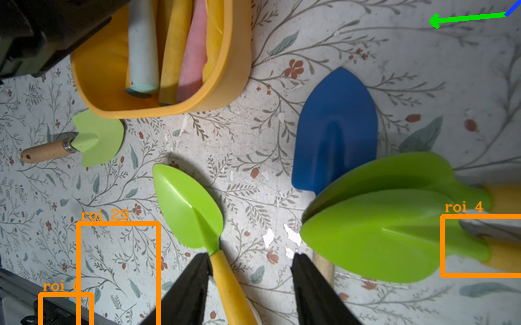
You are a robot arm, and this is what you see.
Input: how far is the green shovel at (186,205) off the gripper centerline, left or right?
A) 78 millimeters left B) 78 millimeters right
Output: A)
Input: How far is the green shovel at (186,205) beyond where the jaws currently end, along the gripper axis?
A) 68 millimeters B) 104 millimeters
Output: B)
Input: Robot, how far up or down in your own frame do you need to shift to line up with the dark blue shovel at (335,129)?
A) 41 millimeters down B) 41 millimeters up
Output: B)
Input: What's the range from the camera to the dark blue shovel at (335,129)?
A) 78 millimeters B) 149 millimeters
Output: B)
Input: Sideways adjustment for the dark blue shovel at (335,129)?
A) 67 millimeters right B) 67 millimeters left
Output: A)
